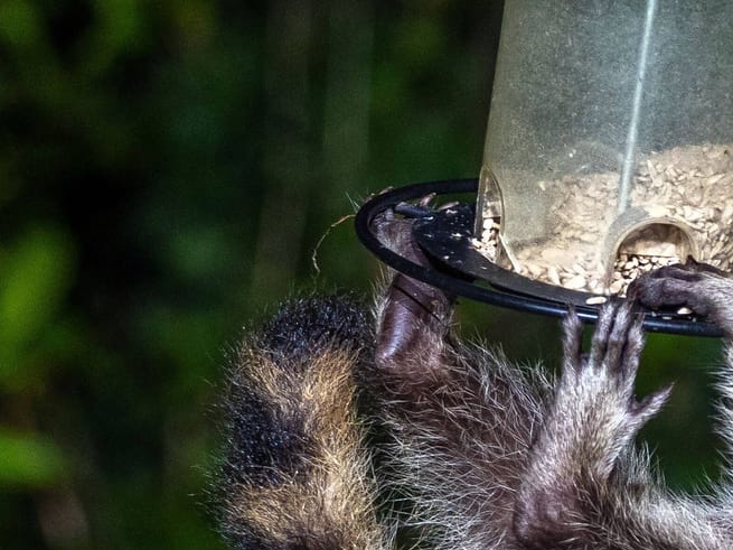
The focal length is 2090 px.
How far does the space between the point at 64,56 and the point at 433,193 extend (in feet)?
8.35

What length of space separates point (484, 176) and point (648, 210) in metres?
0.27

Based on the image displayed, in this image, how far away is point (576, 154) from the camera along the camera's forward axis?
9.16 feet

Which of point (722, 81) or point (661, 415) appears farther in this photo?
point (661, 415)

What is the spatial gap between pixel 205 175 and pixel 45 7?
1062mm

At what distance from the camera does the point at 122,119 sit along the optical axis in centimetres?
557

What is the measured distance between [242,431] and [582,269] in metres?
0.56

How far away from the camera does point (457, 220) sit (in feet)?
9.93

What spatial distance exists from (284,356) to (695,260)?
60 centimetres

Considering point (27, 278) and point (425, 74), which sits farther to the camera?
point (425, 74)

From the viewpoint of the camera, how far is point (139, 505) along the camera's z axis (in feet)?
19.6

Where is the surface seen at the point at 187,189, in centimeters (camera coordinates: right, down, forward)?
(-51, -24, 607)

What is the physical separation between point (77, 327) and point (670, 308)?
3.26 meters

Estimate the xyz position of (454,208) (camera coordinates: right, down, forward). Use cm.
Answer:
(13, -10, 311)

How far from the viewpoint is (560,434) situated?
283 centimetres

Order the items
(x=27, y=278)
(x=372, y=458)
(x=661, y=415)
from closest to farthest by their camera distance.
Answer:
(x=372, y=458)
(x=27, y=278)
(x=661, y=415)

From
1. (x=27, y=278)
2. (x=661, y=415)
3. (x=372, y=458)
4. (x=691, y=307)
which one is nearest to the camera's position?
(x=691, y=307)

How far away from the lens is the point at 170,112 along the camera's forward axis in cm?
599

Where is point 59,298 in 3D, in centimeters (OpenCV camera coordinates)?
(-84, 7, 586)

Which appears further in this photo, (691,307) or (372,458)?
(372,458)

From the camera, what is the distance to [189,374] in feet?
19.3

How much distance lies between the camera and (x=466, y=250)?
2833mm

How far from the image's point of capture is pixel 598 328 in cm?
267
